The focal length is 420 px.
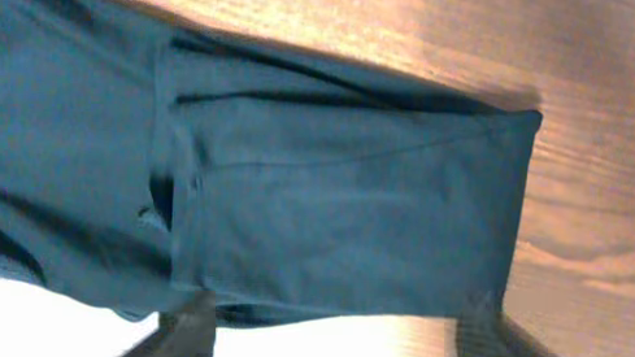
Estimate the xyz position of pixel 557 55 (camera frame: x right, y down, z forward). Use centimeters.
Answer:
(16.4, -8.4, 27.6)

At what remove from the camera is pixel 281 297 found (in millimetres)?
283

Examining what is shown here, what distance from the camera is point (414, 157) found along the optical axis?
27.3 centimetres

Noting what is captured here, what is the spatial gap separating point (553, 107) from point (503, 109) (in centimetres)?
3.7

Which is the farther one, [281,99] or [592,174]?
[592,174]

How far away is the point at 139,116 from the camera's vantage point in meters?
0.282

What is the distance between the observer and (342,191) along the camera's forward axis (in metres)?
0.274

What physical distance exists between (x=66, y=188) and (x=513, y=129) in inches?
11.85

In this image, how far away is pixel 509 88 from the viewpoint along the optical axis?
0.280m

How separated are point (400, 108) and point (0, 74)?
263 mm

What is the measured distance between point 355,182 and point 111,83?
6.79 inches

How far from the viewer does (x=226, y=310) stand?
0.969ft

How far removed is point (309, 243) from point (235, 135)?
86 mm

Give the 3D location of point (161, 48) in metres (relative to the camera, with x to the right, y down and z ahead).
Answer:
(-0.098, -0.082, 0.269)

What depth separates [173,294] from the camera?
0.908ft

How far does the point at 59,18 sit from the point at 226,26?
0.338ft

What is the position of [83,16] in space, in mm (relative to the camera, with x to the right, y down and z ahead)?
(-147, -102, 268)

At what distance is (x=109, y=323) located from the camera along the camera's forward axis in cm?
30.7

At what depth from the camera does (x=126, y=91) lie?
0.280 m
